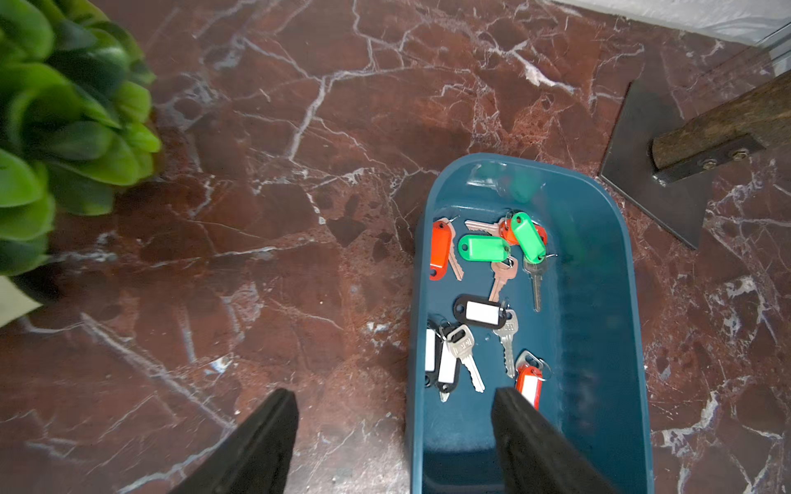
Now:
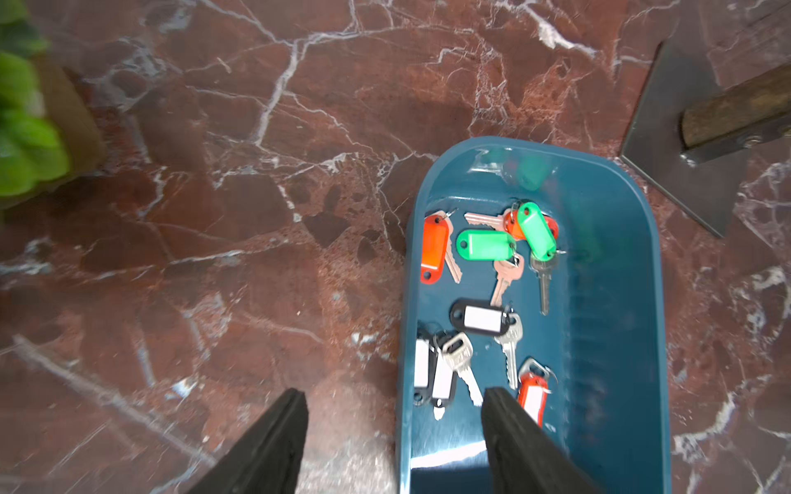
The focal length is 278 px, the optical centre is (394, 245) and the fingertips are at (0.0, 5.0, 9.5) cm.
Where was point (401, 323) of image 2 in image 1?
[410, 314]
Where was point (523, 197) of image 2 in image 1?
[515, 208]
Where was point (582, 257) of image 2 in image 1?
[568, 261]
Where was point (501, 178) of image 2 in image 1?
[496, 191]
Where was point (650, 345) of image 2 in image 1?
[629, 340]
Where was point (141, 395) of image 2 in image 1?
[184, 370]
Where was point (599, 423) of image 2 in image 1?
[590, 411]
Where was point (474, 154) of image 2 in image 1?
[471, 168]
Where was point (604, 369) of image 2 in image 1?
[592, 362]
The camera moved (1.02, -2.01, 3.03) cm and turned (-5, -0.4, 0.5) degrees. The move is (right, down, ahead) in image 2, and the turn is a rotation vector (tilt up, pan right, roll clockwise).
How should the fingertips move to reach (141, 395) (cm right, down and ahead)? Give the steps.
Same point in image 1: (184, 370)
Lens distortion: small
Without the rotation = (184, 370) rotated by (5, 0.4, -0.5) degrees = (195, 343)
Parallax in x = 195 − 141 = 54 px
Pixels from centre = 195 − 394 = -199 px
Depth = (focal length × move right − pixels from centre × move ahead) ÷ parallax = (278 × 1.02 − (-199) × 3.03) ÷ 54 = (283.56 − (-602.97)) ÷ 54 = 886.53 ÷ 54 = 16.4 cm
Right of the camera ≈ -15.0 cm
Down from the camera ≈ 8.3 cm
From the fingertips = (right, down, depth) − fingertips = (-15.0, 8.3, 16.4) − (0.0, 5.0, 9.5) = (-15.0, 3.3, 6.9) cm
Would closing now pinch that exact spot? no
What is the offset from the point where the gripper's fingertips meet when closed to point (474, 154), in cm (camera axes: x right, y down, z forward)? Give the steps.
Same point in image 1: (471, 168)
Lens distortion: small
Without the rotation = (471, 168) rotated by (5, 0.4, -0.5) degrees = (475, 140)
Parallax in y = 140 − 154 = -14 px
Pixels from centre = 140 − 245 = -105 px
Depth = (focal length × move down − pixels from centre × move ahead) ÷ parallax = (278 × (-2.01) − (-105) × 3.03) ÷ (-14) = (-558.78 − (-318.15)) ÷ (-14) = -240.63 ÷ (-14) = 17.2 cm
Right of the camera ≈ 5.0 cm
Down from the camera ≈ -5.3 cm
From the fingertips = (right, down, depth) − fingertips = (5.0, -5.3, 17.2) − (0.0, 5.0, 9.5) = (5.0, -10.3, 7.7) cm
Would closing now pinch that exact spot? no
